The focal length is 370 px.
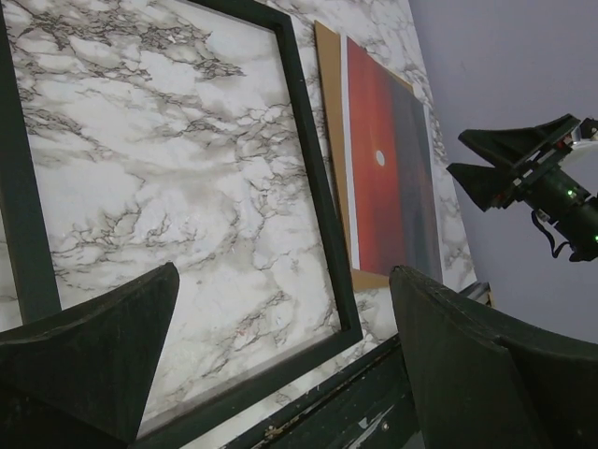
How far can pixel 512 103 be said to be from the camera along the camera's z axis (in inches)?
29.70

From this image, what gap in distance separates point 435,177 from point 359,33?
0.320 m

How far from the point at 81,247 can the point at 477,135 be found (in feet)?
1.480

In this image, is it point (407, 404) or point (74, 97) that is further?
point (407, 404)

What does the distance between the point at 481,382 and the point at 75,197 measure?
0.304m

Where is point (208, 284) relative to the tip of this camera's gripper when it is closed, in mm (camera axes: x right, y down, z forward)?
(-83, 35, 202)

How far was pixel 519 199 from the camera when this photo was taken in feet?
1.562

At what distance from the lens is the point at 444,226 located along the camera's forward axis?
74.6cm

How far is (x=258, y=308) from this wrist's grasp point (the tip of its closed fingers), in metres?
0.250

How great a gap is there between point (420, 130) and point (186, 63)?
0.521 m

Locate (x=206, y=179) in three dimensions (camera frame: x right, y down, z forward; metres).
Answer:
(-0.096, -0.051, 0.372)

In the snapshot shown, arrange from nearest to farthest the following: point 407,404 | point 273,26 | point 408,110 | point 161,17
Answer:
1. point 161,17
2. point 273,26
3. point 407,404
4. point 408,110

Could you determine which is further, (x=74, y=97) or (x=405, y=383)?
(x=405, y=383)

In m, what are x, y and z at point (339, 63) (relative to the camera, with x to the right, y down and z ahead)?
(0.060, -0.262, 0.577)

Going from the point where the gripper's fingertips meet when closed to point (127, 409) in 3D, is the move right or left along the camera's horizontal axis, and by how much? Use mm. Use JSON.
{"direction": "left", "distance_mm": 44}

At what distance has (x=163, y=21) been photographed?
0.370m

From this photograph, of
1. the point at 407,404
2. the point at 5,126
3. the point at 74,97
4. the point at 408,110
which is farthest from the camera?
the point at 408,110

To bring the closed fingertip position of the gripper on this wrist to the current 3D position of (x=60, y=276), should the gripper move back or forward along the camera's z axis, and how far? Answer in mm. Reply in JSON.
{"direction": "forward", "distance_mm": 119}

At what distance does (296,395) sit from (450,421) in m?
0.338

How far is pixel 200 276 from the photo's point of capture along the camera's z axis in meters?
0.347

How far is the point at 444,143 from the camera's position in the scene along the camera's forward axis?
85.0 cm

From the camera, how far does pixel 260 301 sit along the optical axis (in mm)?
391

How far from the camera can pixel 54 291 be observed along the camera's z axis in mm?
250

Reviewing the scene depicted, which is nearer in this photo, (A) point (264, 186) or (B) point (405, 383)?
(A) point (264, 186)

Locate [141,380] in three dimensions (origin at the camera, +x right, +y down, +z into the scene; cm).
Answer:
(-5.0, 4.7, 11.4)

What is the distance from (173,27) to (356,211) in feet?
1.054

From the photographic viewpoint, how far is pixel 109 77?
1.053ft
